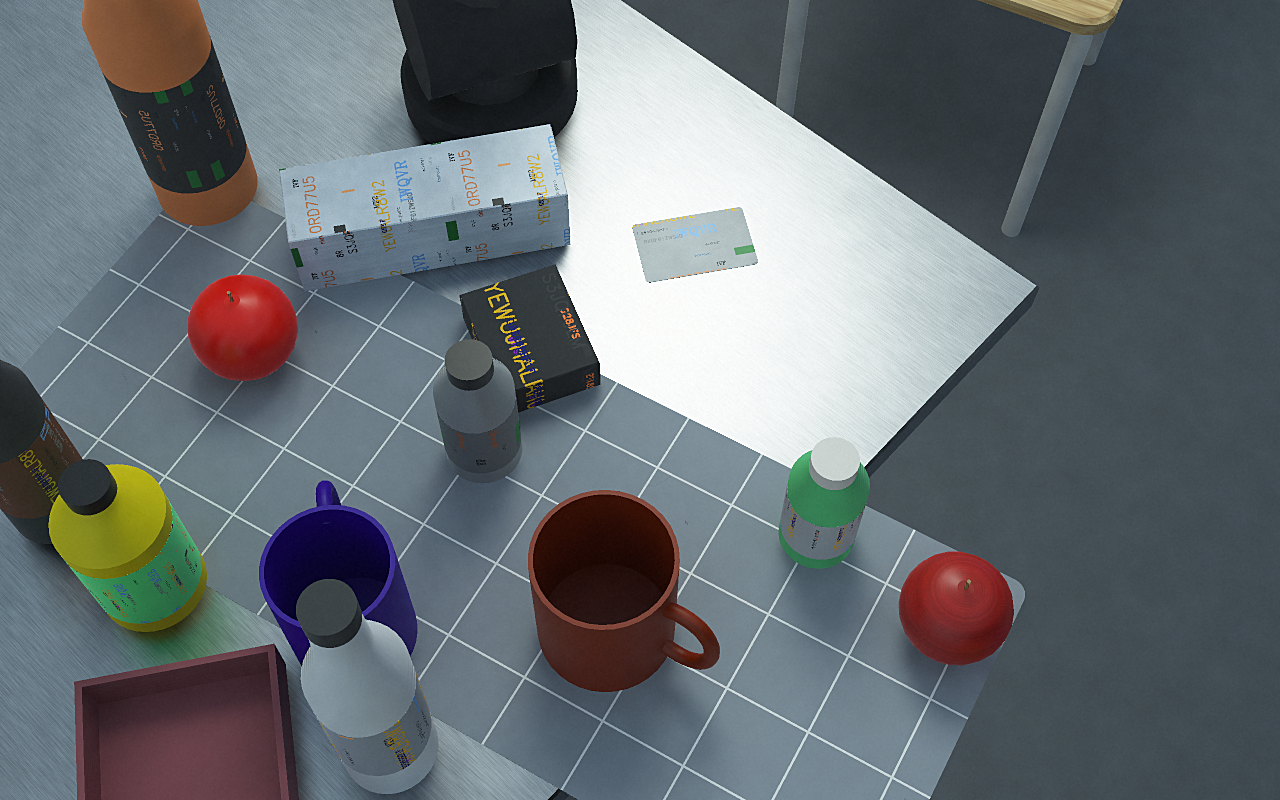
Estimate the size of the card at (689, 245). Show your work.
True size ≈ 8.5 cm
Edge pixels: (639, 254), (750, 235)
Size in pixels = √((750 − 639)² + (254 − 235)²) = 113 px
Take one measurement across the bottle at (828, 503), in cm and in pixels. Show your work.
True size ≈ 4.9 cm
Edge pixels: (786, 491), (862, 513)
Size in pixels = √((862 − 786)² + (513 − 491)²) = 79 px
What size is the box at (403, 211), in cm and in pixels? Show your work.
True size ≈ 19.8 cm
Edge pixels: (287, 231), (564, 184)
Size in pixels = √((564 − 287)² + (231 − 184)²) = 281 px
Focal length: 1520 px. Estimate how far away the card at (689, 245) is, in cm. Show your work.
Distance from the camera = focal length × true size ÷ size in pixels = 1520 × 8.5 ÷ 113 = 114.3 cm
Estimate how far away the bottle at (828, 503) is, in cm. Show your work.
Distance from the camera = focal length × true size ÷ size in pixels = 1520 × 4.9 ÷ 79 = 94.3 cm
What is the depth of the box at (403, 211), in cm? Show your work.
Distance from the camera = focal length × true size ÷ size in pixels = 1520 × 19.8 ÷ 281 = 107.1 cm
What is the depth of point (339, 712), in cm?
80.9
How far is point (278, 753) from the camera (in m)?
0.912
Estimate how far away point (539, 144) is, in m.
1.108
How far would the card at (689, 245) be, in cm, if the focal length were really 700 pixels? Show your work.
Distance from the camera = focal length × true size ÷ size in pixels = 700 × 8.5 ÷ 113 = 52.7 cm
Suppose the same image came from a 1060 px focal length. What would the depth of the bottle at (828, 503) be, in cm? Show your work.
Distance from the camera = focal length × true size ÷ size in pixels = 1060 × 4.9 ÷ 79 = 65.7 cm
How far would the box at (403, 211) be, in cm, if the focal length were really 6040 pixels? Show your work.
Distance from the camera = focal length × true size ÷ size in pixels = 6040 × 19.8 ÷ 281 = 425.6 cm
